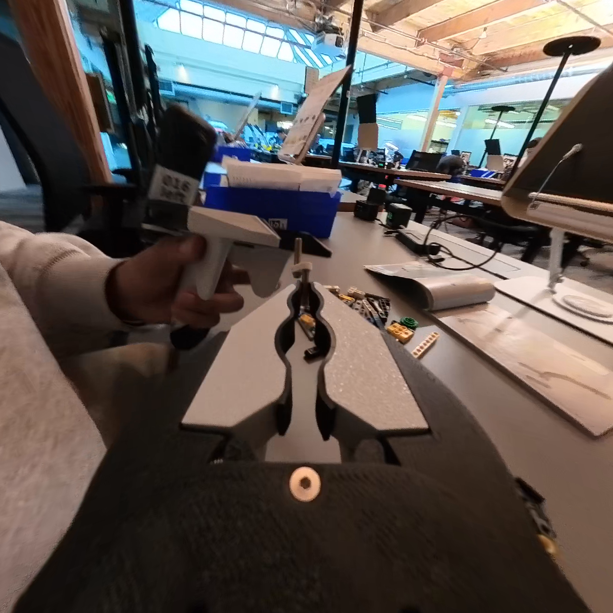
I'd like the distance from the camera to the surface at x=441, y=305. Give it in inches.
Approximately 13.9 in
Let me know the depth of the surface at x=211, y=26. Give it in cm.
Approximately 449.4 cm
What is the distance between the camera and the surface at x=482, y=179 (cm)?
Approximately 366.7 cm
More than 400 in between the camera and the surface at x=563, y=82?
No
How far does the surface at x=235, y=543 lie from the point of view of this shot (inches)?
Approximately 1.7 in
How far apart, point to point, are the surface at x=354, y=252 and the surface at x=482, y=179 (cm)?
Approximately 429.1 cm
